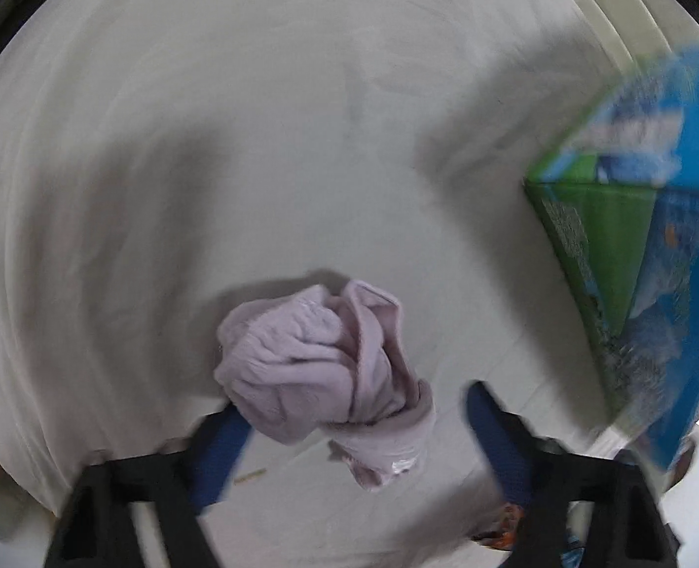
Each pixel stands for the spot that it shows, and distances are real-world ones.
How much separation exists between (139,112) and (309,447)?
17.0 centimetres

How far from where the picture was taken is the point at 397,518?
0.541 ft

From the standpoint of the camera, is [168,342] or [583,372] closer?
[168,342]

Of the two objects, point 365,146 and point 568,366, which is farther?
point 568,366

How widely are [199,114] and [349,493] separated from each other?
0.667ft

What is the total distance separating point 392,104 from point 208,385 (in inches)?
5.54

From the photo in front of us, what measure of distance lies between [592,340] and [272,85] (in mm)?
252

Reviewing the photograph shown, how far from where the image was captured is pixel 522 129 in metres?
0.122

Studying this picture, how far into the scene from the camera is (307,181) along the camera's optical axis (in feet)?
0.353

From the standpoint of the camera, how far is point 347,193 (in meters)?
0.112

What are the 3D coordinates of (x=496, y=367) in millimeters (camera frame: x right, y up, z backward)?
(82, -46, -150)

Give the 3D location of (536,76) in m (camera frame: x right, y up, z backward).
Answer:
(0.104, 0.121, -0.117)

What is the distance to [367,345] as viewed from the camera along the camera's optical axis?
3.71 inches

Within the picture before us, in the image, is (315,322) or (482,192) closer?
(315,322)

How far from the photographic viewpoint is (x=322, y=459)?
5.39 inches

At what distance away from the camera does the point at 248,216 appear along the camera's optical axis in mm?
106

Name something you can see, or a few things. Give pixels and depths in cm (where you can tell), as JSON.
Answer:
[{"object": "white-covered counter", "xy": [210, 162], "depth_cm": 9.7}, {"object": "crumpled lilac cloth", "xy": [318, 369], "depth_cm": 8.8}, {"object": "blue-and-green milk carton", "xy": [653, 240]}]

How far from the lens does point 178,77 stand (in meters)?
0.085
